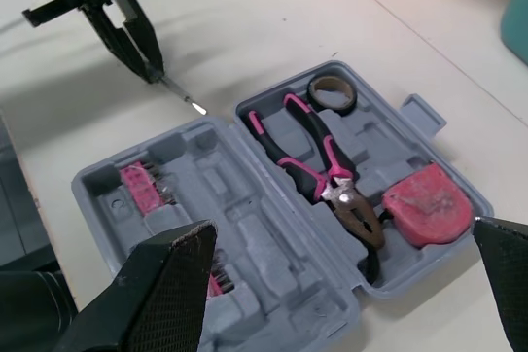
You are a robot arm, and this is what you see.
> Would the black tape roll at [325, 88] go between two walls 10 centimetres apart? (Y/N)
Y
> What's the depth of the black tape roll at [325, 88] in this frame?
34.7 centimetres
